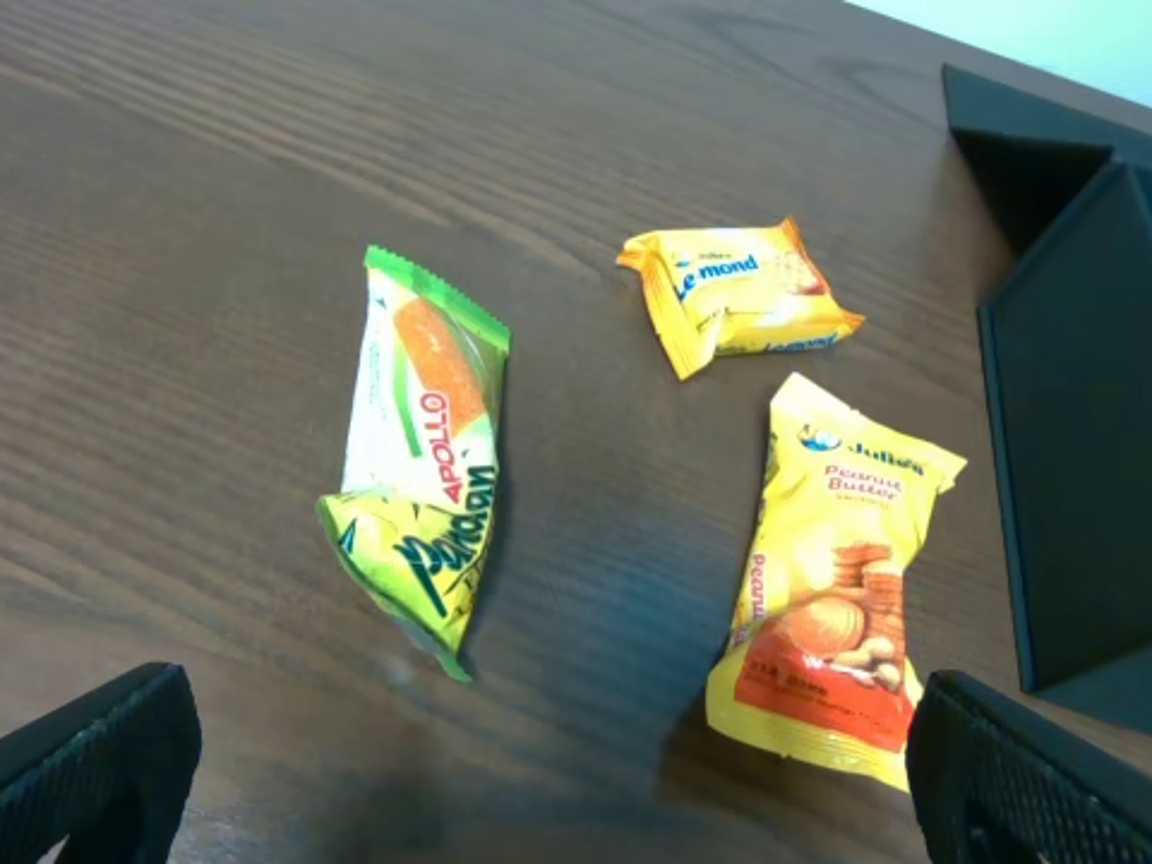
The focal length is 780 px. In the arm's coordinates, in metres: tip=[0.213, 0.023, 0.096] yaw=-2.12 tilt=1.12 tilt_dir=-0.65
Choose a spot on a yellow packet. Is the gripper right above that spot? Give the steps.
Yellow packet: at (812, 682)
Going straight down, the gripper lands at: (446, 855)
Error right in the image ≈ 0.086 m
Error up in the image ≈ 0.039 m
Image right, in the arm's axes = (cos(yaw), sin(yaw)) = (cos(-2.12), sin(-2.12)) = (-0.522, -0.853)
Image up, in the arm's axes = (-sin(yaw), cos(yaw)) = (0.853, -0.522)
Move = error right · image right + error up · image up = 0.086 · (-0.522, -0.853) + 0.039 · (0.853, -0.522) = (-0.012, -0.094) m
Target = tip + move = (0.213, 0.023) + (-0.012, -0.094) = (0.201, -0.071) m
Distance to move = √((-0.012)² + (-0.094)²) = 0.095 m
Lined up (within 0.02 m)? 0.095 ≥ 0.02, so no
